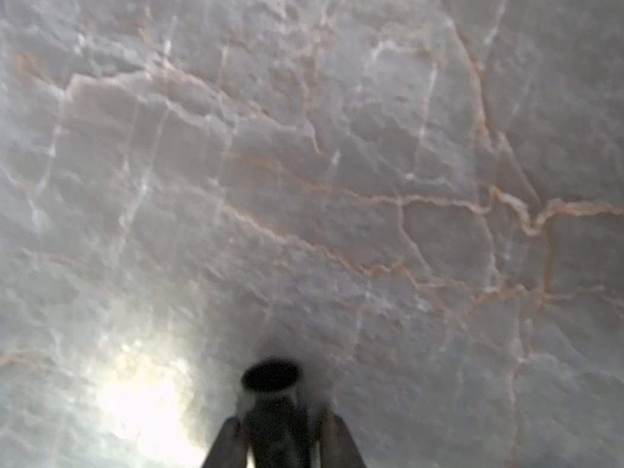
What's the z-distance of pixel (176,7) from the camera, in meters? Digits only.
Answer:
0.079
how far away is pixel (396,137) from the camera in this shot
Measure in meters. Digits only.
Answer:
0.087
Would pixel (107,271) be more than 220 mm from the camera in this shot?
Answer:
no
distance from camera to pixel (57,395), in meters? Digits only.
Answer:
0.095
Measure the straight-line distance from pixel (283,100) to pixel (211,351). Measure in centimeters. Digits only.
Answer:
5.7
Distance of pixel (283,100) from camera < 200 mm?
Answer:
yes
